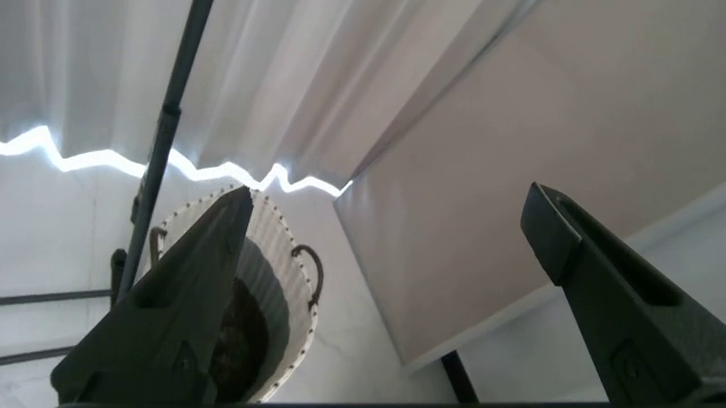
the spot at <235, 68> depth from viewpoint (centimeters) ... 104
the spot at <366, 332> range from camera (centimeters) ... 138
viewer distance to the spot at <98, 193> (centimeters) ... 109
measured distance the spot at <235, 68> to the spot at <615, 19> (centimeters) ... 105
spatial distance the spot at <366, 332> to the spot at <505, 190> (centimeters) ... 72
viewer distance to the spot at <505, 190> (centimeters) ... 116
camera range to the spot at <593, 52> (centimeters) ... 100
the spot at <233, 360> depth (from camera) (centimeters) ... 104
